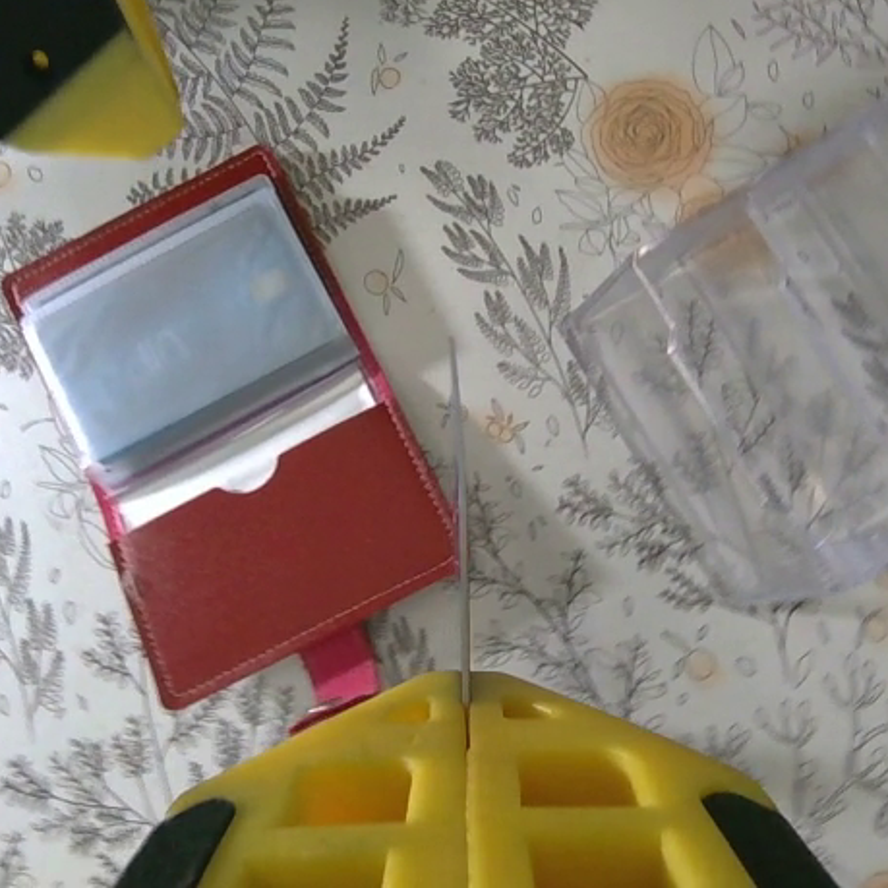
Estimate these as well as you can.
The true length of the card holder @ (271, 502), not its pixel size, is 0.158 m.
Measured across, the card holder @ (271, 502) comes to 0.100 m.
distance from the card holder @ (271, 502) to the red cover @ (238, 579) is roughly 0.026 m
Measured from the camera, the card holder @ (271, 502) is 0.239 m away.
